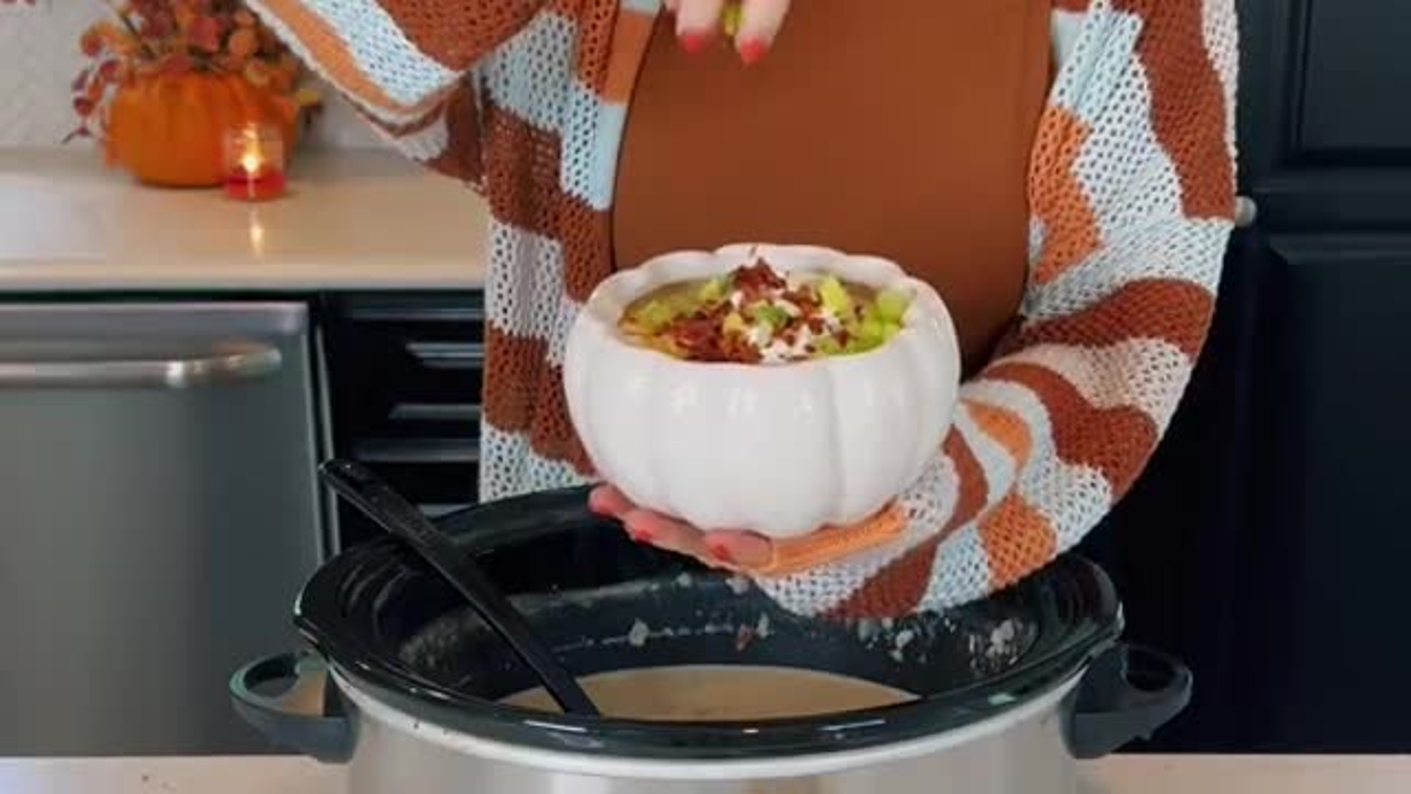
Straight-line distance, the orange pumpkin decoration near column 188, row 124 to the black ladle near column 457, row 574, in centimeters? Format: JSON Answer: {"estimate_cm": 151.4}
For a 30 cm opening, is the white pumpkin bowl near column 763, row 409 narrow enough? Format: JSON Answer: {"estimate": true}
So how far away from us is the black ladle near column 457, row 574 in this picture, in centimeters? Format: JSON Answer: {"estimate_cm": 145.6}
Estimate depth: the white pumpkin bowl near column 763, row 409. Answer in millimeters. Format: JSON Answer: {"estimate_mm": 1311}
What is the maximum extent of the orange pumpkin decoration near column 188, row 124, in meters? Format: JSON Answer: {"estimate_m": 0.171}
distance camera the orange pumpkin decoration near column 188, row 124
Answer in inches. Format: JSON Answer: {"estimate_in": 114.0}
